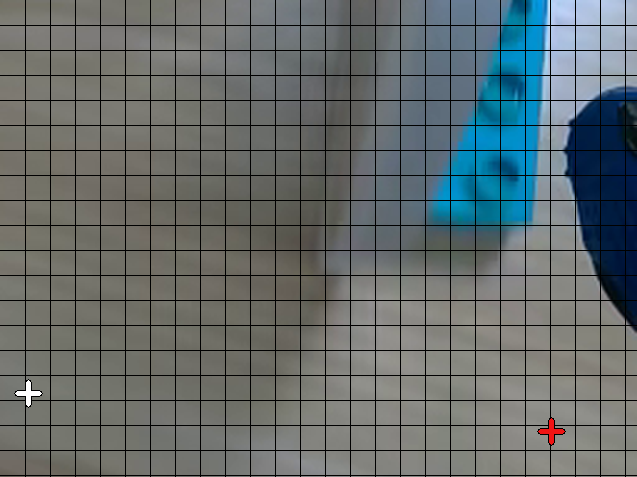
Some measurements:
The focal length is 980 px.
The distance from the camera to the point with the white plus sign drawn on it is 199 mm.
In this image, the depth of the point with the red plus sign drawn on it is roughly 201 mm.
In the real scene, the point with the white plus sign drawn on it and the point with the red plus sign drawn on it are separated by 104 mm, point to point.
